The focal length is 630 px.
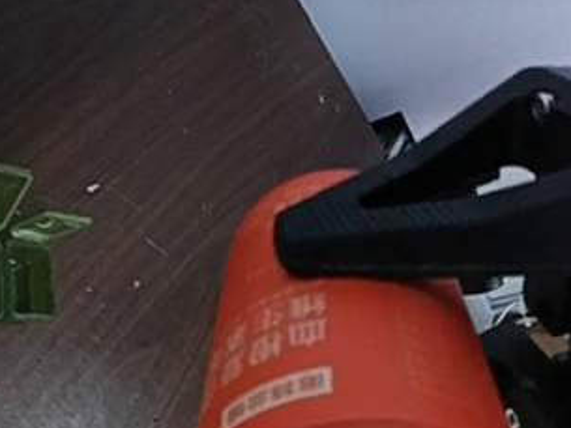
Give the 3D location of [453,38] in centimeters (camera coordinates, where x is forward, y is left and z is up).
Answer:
(65.9, -18.0, 19.6)

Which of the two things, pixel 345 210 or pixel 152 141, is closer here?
pixel 345 210

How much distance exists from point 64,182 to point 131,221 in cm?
5.3

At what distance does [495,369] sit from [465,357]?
3.05 inches

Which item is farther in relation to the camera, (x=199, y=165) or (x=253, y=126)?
(x=253, y=126)

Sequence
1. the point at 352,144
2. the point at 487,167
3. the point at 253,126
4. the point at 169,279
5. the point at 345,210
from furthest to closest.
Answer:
the point at 352,144
the point at 253,126
the point at 169,279
the point at 487,167
the point at 345,210

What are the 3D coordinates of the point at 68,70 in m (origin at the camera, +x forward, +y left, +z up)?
(0.381, 0.139, 0.093)

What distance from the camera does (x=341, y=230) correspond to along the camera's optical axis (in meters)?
0.10

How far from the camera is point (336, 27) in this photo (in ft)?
2.30

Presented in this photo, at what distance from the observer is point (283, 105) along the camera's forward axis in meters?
0.56

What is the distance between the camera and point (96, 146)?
1.259ft

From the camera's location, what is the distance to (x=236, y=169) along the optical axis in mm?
489

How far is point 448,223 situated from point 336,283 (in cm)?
2.1

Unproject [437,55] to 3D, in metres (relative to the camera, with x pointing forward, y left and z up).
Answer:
(0.676, -0.165, 0.180)

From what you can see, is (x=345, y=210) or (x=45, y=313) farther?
(x=45, y=313)

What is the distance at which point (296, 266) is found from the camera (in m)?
0.11

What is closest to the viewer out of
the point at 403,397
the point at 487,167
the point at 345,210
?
the point at 403,397

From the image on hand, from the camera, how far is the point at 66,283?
1.112ft

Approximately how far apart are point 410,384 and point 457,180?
0.06 metres

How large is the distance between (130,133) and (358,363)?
352 mm

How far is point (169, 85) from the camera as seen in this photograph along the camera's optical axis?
45.4 cm

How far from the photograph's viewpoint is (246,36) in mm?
549

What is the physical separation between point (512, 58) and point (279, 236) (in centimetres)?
61.8
